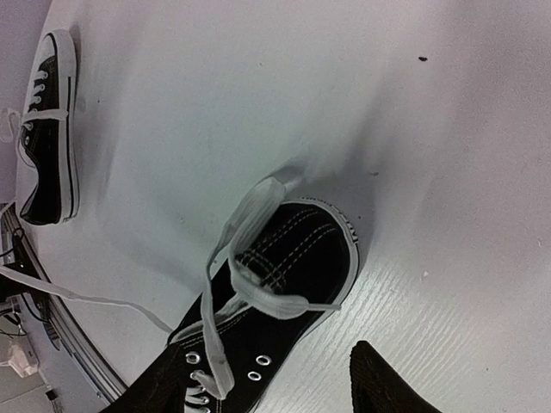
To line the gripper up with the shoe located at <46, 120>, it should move 10.2 inches left and 2.3 inches up.
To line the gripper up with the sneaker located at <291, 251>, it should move 0.2 inches right and 0.9 inches up.
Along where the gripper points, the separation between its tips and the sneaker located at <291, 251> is 1.2 inches.
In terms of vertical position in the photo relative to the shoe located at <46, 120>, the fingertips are further down.
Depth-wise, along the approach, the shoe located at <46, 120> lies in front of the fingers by 8.8 inches.
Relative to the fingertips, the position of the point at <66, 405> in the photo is lower.
